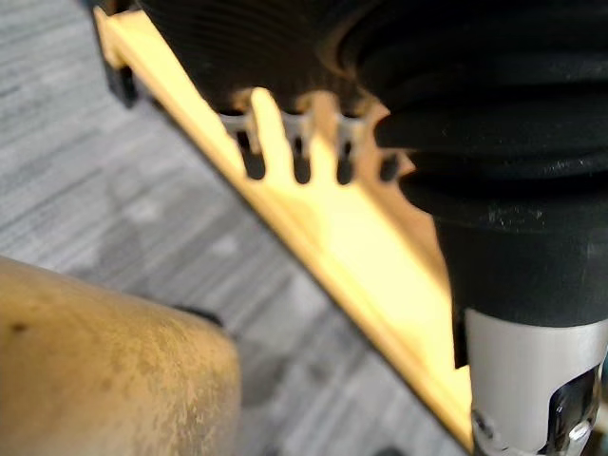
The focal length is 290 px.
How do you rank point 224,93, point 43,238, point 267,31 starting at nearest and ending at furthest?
point 267,31, point 224,93, point 43,238

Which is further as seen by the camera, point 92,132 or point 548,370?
point 92,132

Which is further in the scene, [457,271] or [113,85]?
[113,85]

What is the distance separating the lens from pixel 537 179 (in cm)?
5.0

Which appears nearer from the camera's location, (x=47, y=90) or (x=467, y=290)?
(x=467, y=290)

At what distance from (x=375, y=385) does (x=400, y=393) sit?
0.068 m

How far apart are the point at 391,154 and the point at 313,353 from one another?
524 millimetres

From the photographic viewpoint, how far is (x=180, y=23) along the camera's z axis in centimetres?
7.7

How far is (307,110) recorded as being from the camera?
0.407ft

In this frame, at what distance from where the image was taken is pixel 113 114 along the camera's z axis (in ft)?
1.719

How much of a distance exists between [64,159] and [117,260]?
192 millimetres

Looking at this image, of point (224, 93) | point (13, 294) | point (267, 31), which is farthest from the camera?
point (224, 93)

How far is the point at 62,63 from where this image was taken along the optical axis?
0.509 metres

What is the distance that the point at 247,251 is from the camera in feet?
1.848

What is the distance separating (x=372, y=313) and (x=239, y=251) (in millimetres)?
273

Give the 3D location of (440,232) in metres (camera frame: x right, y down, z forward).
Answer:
(0.031, -0.001, 0.069)

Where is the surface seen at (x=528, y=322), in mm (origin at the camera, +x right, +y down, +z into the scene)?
(45, 18, 60)

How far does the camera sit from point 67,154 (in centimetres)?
48.4

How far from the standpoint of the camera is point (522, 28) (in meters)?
0.041

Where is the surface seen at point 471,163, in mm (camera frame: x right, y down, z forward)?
(31, -14, 55)

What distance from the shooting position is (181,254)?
52.0cm

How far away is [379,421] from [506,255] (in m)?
0.676

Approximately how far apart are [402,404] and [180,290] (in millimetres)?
523
